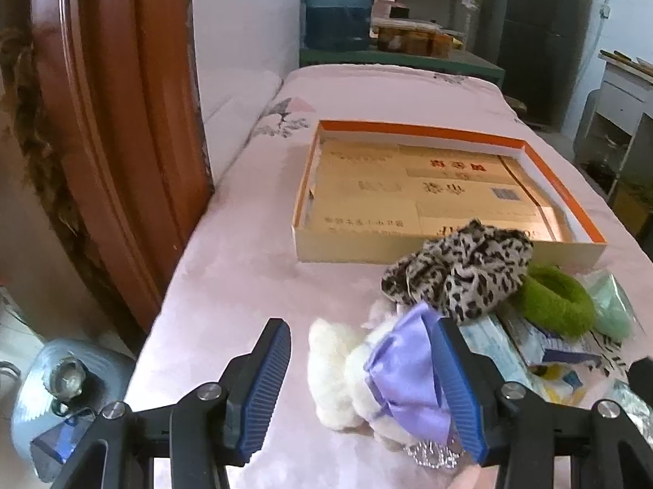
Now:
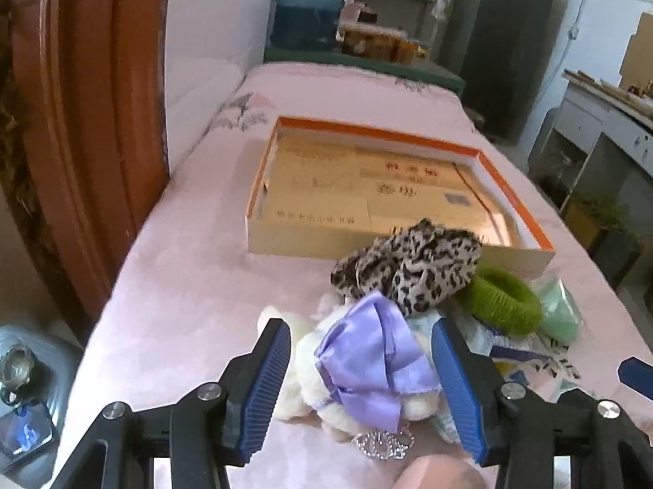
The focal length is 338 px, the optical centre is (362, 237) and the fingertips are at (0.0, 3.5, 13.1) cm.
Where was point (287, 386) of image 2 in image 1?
[337, 397]
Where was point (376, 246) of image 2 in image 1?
[425, 251]
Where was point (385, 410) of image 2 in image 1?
[436, 422]
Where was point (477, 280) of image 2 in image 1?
[529, 282]
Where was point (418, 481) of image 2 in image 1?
out of view
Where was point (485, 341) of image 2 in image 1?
[538, 344]
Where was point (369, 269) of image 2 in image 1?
[420, 275]
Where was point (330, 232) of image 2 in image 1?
[379, 236]
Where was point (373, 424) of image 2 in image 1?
[423, 435]
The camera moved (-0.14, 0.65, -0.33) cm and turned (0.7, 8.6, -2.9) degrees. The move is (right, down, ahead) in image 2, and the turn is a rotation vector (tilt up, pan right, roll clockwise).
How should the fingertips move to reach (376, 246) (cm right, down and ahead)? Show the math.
In image 1: (425, 251)
Lens distortion: small
Without the rotation = (425, 251) rotated by (-0.7, -8.6, 2.9) degrees = (373, 257)
Parallax in y = 257 - 246 = 11 px
Pixels from centre = 257 - 237 = 20 px
Depth = (focal length · move down - pixels from centre · move ahead) / parallax = (338 · 0.65 - 20 · (-0.33)) / 11 = (219.7 - (-6.6)) / 11 = 226.3 / 11 = 20.6 cm
Right of the camera = (x - centre x) · depth / focal length = (376 - 362) · 20.6 / 338 = 0.9 cm
Down from the camera = (y - centre y) · depth / focal length = (246 - 237) · 20.6 / 338 = 0.5 cm
From the fingertips = (right, down, depth) - fingertips = (0.9, 0.5, 20.6) - (0.0, 3.5, 13.1) = (0.9, -3.0, 7.5) cm
Would closing now pinch that exact spot? no
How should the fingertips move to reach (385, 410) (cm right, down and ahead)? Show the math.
In image 1: (436, 422)
Lens distortion: too large to triangulate
Depth ≈ 12.5 cm
Right of the camera ≈ 0.9 cm
Down from the camera ≈ 7.1 cm
From the fingertips = (right, down, depth) - fingertips = (0.9, 7.1, 12.5) - (0.0, 3.5, 13.1) = (0.9, 3.6, -0.6) cm
Would closing now pinch that exact spot? no
